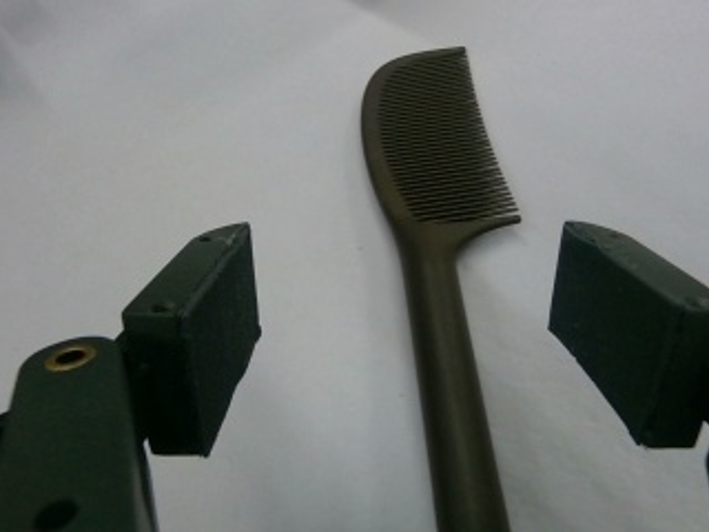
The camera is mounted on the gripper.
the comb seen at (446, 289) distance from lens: 16 cm.
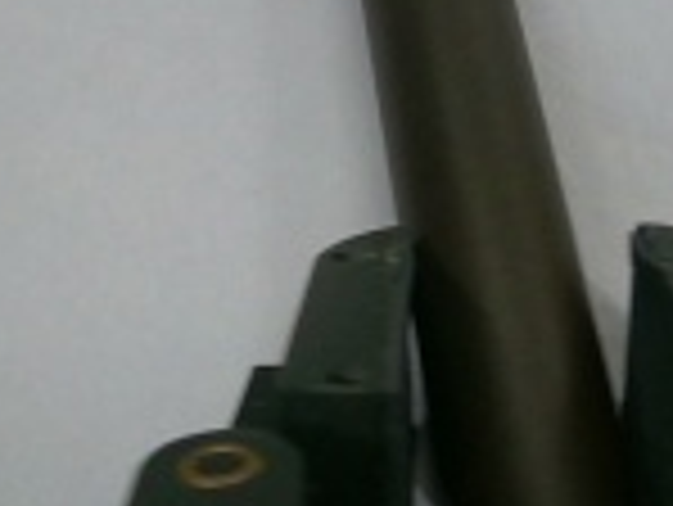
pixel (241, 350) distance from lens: 12 cm.
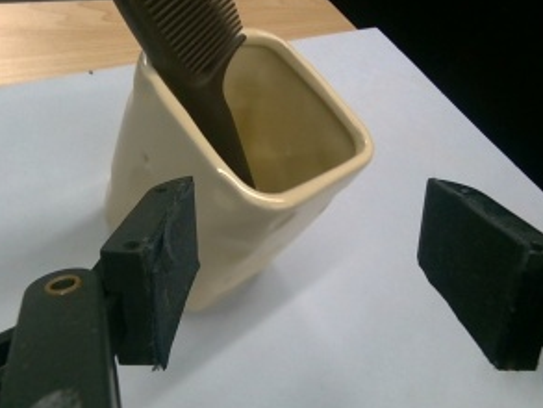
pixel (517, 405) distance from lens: 28 cm.
